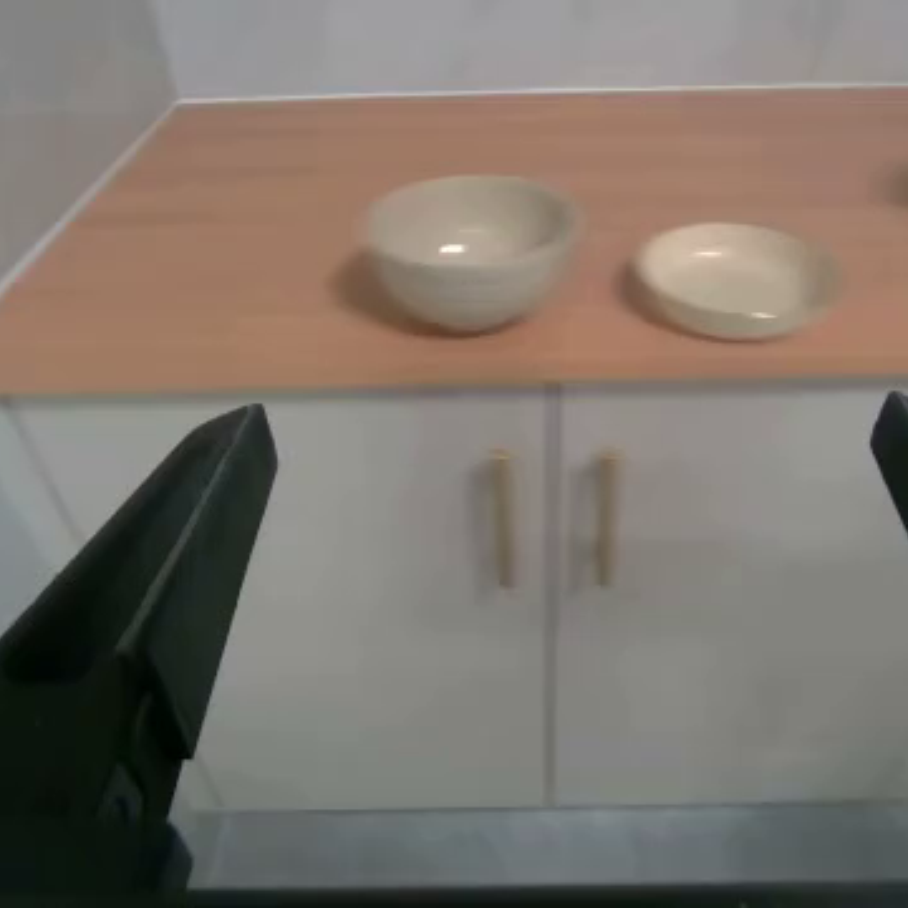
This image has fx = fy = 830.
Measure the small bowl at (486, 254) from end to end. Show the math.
Physical size ≈ 12.6 cm
Edges: (369, 254), (568, 254)
Size in the image = 568 − 369 = 199 px
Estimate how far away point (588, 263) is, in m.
0.653
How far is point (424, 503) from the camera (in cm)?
63.2
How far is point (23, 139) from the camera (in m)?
0.623
